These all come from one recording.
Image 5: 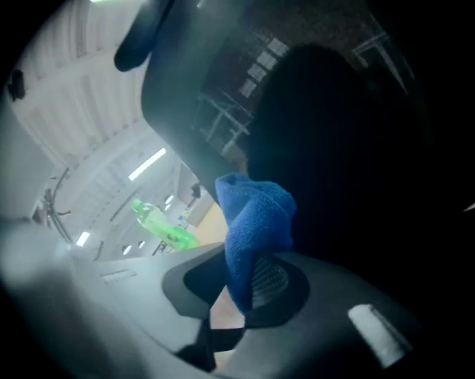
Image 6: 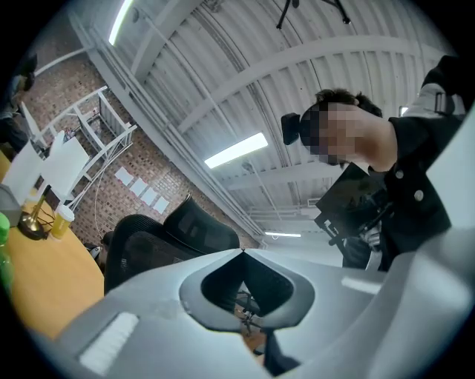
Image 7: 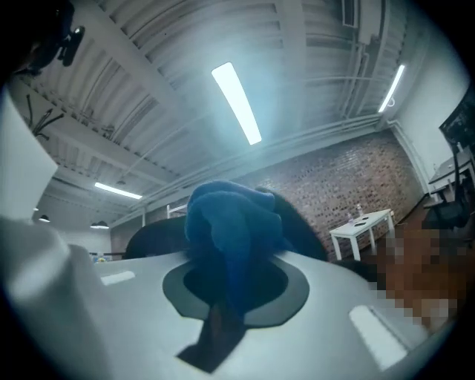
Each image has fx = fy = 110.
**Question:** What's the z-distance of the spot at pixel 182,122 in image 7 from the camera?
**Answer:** 1.36 meters

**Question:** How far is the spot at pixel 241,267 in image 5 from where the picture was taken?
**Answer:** 0.08 meters

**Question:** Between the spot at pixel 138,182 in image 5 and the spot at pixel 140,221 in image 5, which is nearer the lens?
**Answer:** The spot at pixel 140,221 in image 5

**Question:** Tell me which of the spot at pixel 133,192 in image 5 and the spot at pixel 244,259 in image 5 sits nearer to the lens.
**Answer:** The spot at pixel 244,259 in image 5

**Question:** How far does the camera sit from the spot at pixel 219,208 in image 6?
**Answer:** 3.12 meters

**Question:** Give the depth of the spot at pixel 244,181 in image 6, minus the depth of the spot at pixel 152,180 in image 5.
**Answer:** -1.04 meters

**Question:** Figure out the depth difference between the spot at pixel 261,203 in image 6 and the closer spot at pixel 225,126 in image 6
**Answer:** 1.39 meters

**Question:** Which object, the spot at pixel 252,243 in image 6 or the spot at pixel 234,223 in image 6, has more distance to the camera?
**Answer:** The spot at pixel 252,243 in image 6

